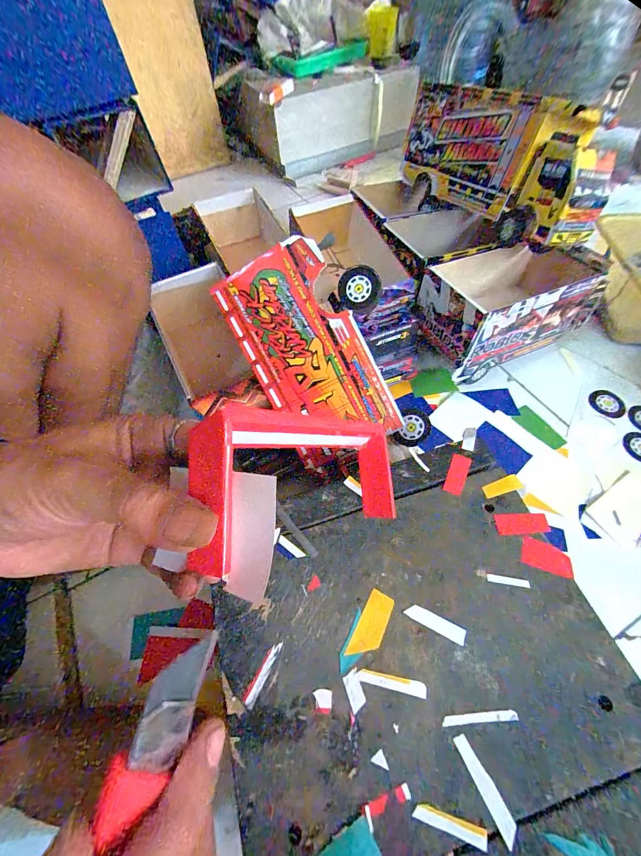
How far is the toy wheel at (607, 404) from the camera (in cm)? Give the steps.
Edges: (589, 394), (625, 413)
Actual span ≈ 6.9 cm
Span in the image = √((625 − 589)² + (413 − 394)²) = 41 px
Focal length ≈ 330 px
Distance from the camera = focal length × actual span / span in the image = 330 × 6.9 / 41 = 55.5 cm
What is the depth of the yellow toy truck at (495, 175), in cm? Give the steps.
Edges: (401, 169), (612, 167)
Actual span ≈ 33.7 cm
Span in the image = √((612 − 401)² + (169 − 167)²) = 211 px
Distance from the camera = focal length × actual span / span in the image = 330 × 33.7 / 211 = 52.7 cm
